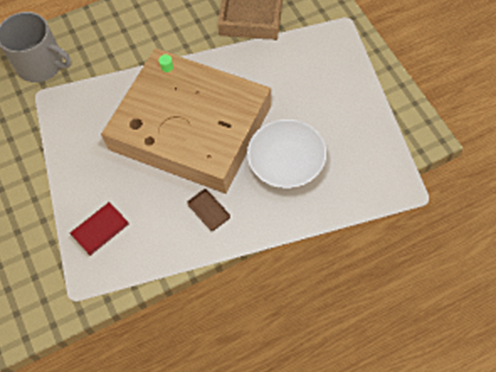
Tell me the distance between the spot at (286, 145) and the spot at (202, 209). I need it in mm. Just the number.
178

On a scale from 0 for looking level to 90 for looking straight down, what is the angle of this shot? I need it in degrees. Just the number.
62

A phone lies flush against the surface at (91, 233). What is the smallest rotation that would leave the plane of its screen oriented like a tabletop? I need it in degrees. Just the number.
0

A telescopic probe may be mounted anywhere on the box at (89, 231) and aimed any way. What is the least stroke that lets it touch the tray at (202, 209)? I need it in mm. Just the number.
96

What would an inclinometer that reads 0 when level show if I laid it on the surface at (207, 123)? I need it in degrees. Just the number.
0

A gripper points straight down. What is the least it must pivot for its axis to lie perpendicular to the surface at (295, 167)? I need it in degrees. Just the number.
2

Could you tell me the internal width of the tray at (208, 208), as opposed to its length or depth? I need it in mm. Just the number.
36

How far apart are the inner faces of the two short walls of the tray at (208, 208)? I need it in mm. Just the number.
61

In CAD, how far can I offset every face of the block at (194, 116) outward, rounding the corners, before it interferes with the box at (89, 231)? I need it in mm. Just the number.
88

